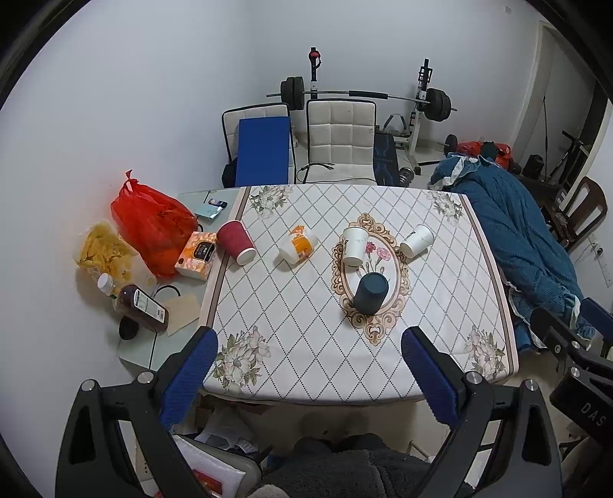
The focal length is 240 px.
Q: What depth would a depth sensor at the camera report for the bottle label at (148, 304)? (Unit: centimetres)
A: 47.6 centimetres.
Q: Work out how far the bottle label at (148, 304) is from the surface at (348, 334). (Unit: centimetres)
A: 49.3 centimetres.
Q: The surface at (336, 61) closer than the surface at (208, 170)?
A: No.
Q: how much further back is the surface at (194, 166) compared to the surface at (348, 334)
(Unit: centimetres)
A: 42.8 centimetres.
